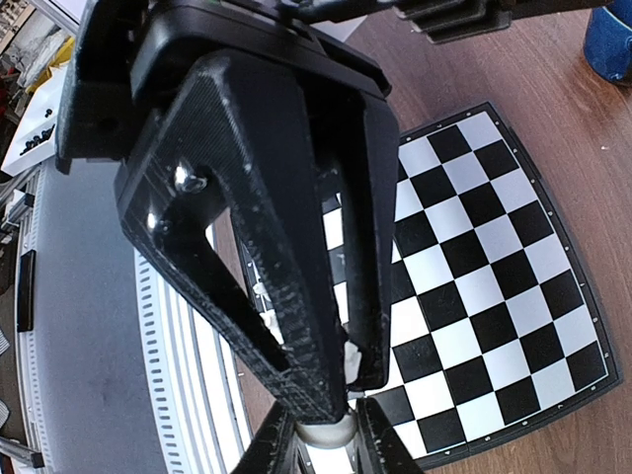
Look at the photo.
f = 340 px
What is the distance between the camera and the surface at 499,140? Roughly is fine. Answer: 10 inches
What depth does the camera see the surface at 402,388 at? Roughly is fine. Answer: 9 inches
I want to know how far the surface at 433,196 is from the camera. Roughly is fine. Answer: 11 inches
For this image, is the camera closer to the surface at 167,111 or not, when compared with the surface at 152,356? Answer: yes
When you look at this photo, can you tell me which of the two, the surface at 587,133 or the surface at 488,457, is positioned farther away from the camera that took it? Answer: the surface at 587,133
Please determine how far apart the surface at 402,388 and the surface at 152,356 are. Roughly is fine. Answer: 11 inches
